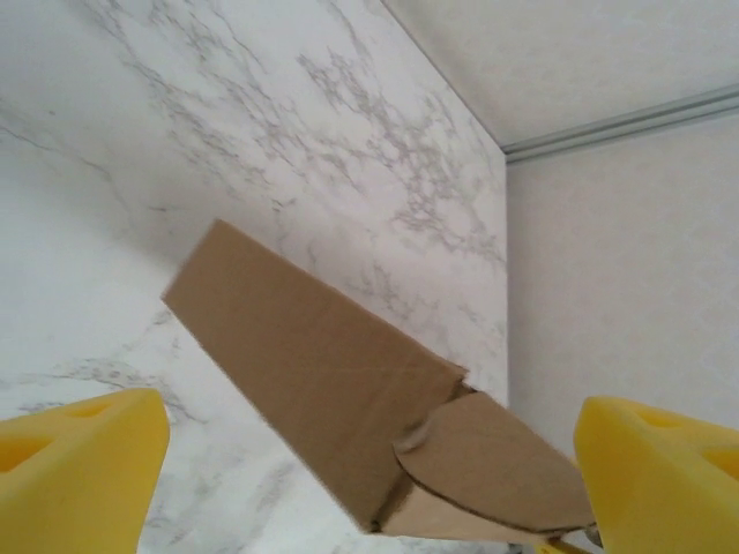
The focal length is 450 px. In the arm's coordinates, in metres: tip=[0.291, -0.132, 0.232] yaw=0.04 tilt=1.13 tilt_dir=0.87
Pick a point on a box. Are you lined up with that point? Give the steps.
Box: at (313, 359)
Spot straight below the gripper: (6, 387)
Offset right in the picture: about 0.034 m
Offset up in the picture: about 0.013 m
Picture right, in the arm's axes = (cos(yaw), sin(yaw)) = (cos(0.04), sin(0.04)) = (0.999, 0.040)
Picture up, in the arm's axes = (-sin(yaw), cos(yaw)) = (-0.040, 0.999)
Move = offset right * picture right + offset up * picture up = 0.034 * (0.999, 0.040) + 0.013 * (-0.040, 0.999) = (0.033, 0.014) m
Goal = tip + move = (0.291, -0.132) + (0.033, 0.014) = (0.324, -0.118) m
Length of the move = sqrt(0.033^2 + 0.014^2) = 0.036 m
Lined up (within 0.02 m)? 0.036 >= 0.02, so no
